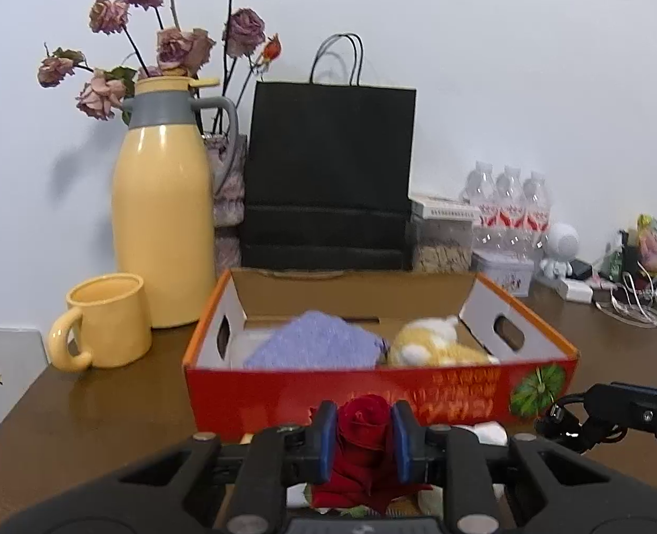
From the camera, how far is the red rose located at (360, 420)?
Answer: 0.139 meters.
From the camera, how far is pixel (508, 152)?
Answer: 0.702 meters.
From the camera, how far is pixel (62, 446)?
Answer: 0.250 meters.
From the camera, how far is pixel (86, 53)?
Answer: 0.598 meters.
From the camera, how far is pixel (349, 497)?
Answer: 0.122 meters.
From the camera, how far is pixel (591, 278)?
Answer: 0.730 meters.
